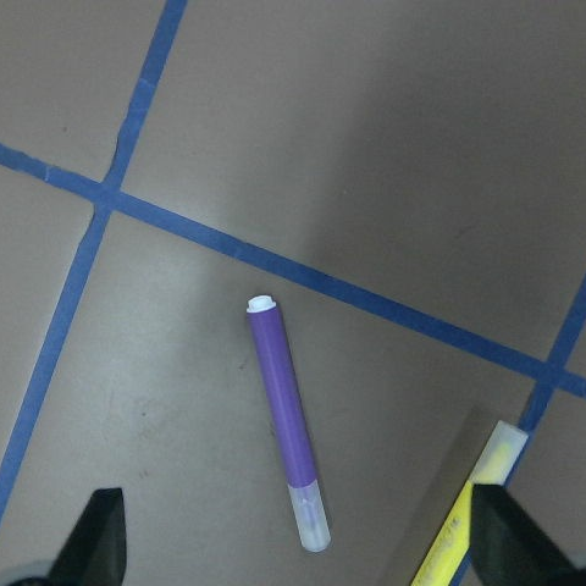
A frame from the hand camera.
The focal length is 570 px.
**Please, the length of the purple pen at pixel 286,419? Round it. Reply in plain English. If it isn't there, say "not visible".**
I'd put the purple pen at pixel 286,419 at 13 cm.

